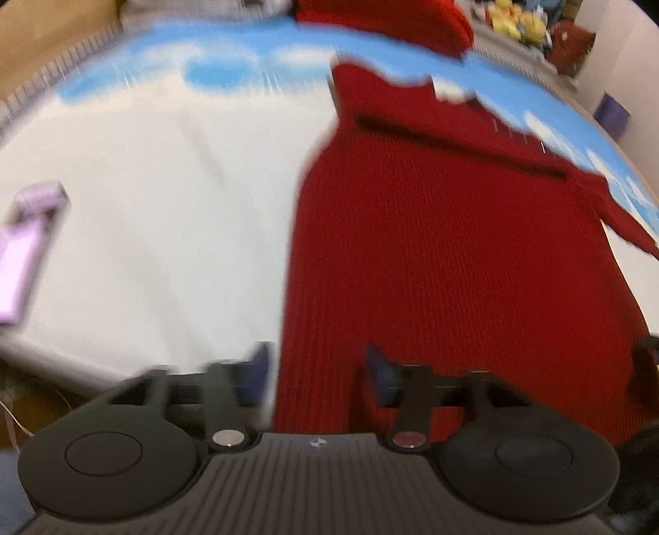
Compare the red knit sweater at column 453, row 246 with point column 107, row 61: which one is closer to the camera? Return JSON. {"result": "red knit sweater at column 453, row 246"}
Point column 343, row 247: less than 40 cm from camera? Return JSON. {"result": true}
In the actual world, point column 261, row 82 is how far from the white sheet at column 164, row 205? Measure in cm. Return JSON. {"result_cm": 29.9}
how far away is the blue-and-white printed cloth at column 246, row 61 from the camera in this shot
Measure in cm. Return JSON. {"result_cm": 46.6}
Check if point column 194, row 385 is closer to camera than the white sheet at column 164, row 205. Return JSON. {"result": true}
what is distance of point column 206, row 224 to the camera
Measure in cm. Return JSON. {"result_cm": 25.0}
